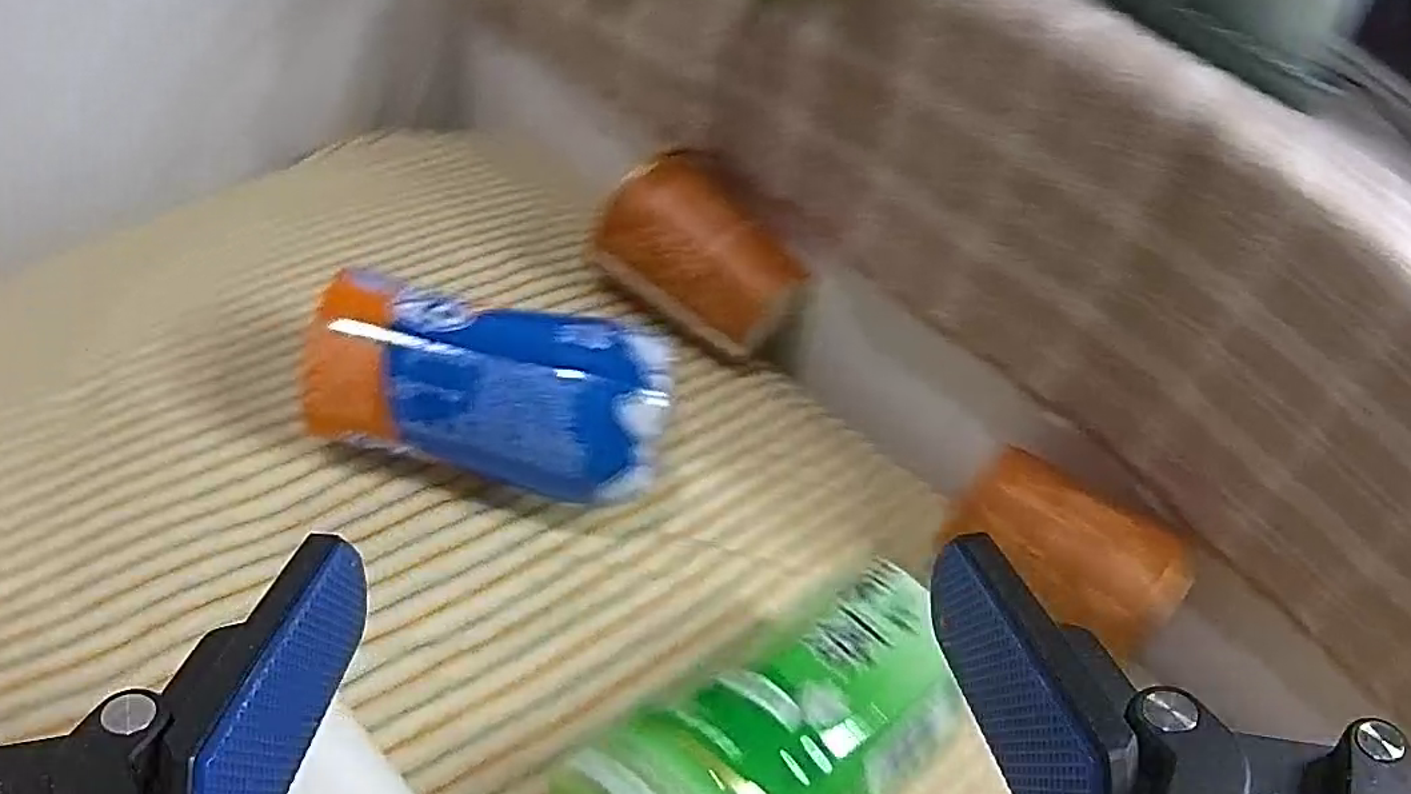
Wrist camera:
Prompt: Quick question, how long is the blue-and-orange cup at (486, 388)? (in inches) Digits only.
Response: 4.9

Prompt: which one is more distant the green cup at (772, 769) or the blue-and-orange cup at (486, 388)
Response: blue-and-orange cup

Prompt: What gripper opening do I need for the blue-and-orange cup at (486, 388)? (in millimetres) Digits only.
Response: 58

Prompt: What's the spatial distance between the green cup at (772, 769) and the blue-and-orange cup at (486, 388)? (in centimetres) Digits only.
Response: 14.9

